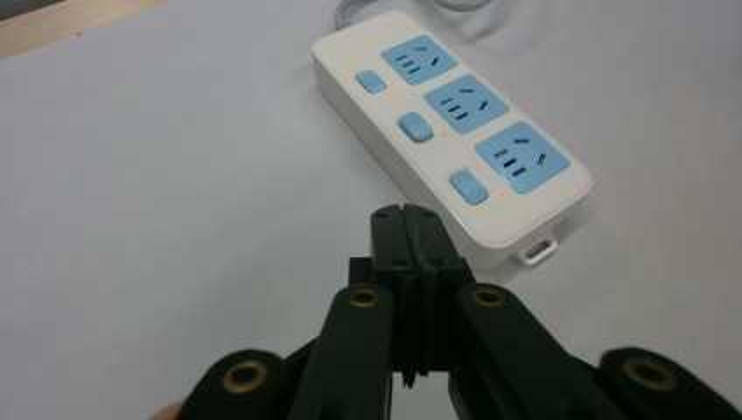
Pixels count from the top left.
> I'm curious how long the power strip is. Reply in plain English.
That's around 174 millimeters.
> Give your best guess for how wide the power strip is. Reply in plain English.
The power strip: about 74 millimeters.
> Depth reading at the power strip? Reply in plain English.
Estimated at 181 millimeters.
